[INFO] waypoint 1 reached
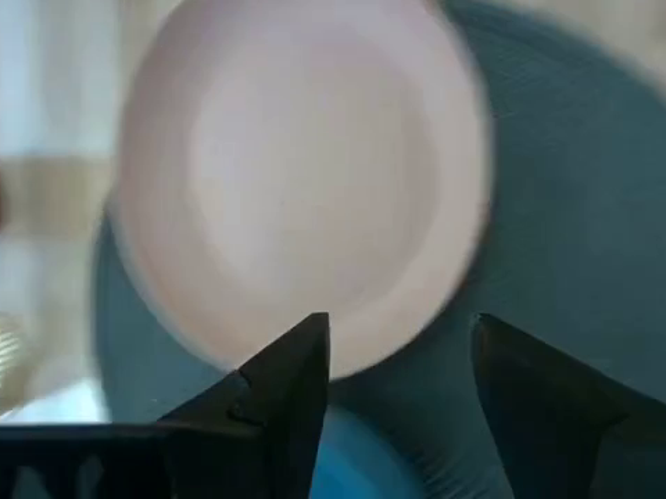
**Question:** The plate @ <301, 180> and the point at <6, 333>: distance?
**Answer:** 0.279 m

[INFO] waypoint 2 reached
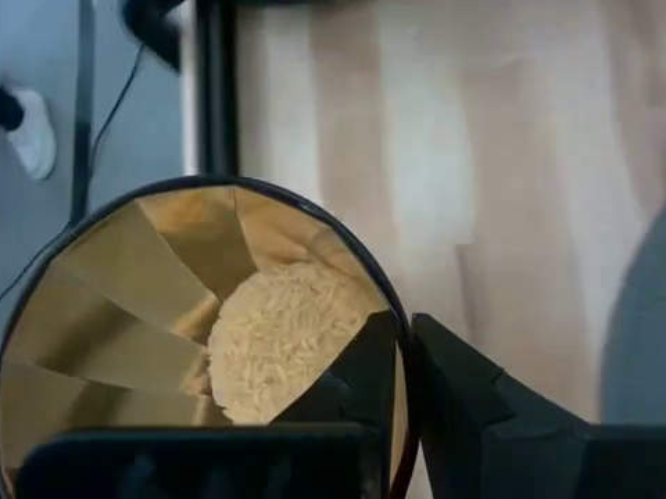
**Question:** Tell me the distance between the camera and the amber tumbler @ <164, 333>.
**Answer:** 0.126 m

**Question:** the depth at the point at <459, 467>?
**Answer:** 0.064 m

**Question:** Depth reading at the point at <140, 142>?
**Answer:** 1.571 m

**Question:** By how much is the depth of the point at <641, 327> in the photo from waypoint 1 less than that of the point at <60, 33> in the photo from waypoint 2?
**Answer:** 1.633 m

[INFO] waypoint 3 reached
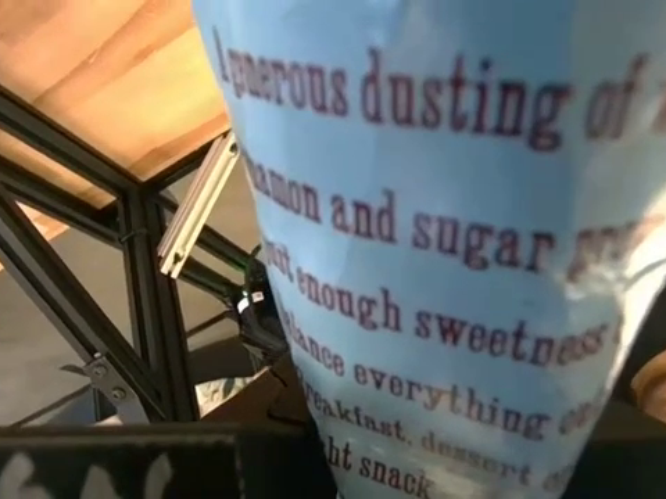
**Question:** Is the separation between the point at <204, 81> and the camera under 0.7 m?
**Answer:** yes

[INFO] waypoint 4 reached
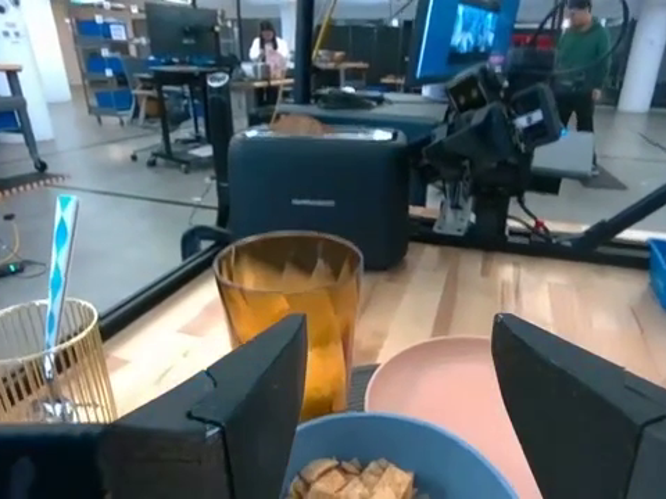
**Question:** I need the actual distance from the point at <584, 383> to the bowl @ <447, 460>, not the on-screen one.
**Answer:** 0.216 m

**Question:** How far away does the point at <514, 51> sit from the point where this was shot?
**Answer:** 0.533 m

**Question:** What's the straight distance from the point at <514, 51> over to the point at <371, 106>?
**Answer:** 0.705 m

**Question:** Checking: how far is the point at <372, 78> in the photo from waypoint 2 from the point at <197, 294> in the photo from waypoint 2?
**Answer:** 0.195 m

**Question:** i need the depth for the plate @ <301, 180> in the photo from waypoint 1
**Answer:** 0.230 m

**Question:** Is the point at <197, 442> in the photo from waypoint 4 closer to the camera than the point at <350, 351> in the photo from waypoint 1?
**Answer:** yes

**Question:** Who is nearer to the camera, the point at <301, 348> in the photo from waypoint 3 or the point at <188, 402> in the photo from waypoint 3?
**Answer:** the point at <301, 348> in the photo from waypoint 3

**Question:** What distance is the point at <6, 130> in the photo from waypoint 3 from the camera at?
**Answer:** 0.346 m

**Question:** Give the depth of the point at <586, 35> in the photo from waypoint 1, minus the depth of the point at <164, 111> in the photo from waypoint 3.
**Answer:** -0.225 m

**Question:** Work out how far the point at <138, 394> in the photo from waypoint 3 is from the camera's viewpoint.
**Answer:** 0.315 m

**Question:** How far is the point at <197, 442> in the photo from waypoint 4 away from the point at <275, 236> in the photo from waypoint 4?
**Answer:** 0.269 m

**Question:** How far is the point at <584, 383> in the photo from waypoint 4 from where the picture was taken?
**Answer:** 0.068 m

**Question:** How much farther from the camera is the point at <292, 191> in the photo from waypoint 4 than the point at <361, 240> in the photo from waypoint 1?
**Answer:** 0.371 m

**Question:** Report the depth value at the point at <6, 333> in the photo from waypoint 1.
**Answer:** 0.352 m

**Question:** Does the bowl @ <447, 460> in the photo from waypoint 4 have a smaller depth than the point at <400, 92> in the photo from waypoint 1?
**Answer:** no

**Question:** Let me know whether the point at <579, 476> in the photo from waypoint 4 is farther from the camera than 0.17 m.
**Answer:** no

